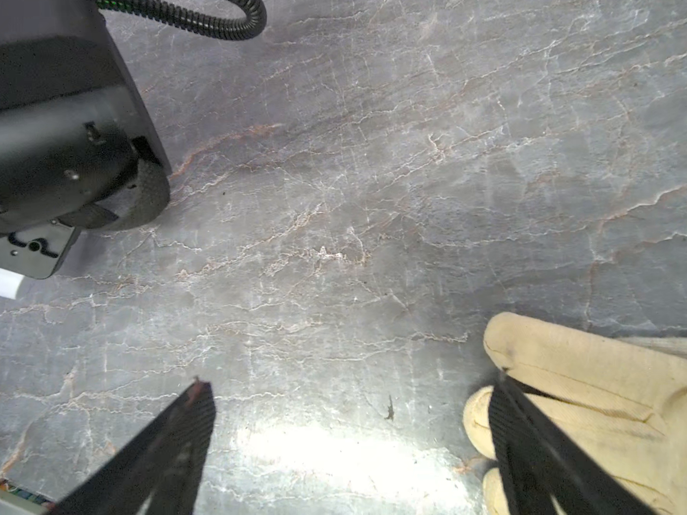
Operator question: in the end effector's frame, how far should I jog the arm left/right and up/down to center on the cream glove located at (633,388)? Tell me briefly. It's 0.144 metres right and 0.057 metres down.
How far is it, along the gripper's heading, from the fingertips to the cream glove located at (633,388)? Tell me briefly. 0.049 metres forward.
